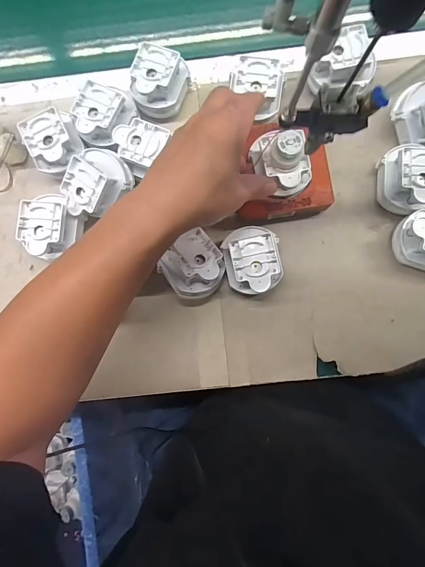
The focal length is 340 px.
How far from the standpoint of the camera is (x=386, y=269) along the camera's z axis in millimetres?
372

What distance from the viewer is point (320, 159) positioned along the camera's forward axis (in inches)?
14.03

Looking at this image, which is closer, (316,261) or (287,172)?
(287,172)

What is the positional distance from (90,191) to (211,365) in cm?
22.3

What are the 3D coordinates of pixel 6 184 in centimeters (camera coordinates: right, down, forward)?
(-24.4, -11.7, 39.8)

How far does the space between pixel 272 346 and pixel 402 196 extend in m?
0.208

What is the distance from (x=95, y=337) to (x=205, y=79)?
1.085ft

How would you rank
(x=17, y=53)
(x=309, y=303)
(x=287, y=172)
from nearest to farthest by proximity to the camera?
(x=287, y=172), (x=309, y=303), (x=17, y=53)

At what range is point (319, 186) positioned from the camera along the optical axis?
35.5 centimetres

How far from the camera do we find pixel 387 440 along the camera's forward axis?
266 millimetres

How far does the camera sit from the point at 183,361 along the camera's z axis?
0.366 m

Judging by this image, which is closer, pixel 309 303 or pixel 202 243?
pixel 202 243

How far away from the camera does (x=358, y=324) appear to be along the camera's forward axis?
36.8 cm

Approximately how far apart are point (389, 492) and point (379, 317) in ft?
0.625

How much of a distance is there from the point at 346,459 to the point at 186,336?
189 mm

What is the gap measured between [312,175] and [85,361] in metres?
0.284

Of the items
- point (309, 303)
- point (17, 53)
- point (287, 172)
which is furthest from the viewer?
point (17, 53)

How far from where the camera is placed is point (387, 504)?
0.214m

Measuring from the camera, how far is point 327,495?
0.756 feet

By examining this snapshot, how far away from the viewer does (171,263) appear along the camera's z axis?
1.111 ft

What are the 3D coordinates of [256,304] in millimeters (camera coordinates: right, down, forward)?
(49, 24, 373)

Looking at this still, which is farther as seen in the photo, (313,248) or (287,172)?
(313,248)

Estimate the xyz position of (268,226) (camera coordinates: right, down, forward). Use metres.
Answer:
(0.064, -0.065, 0.384)
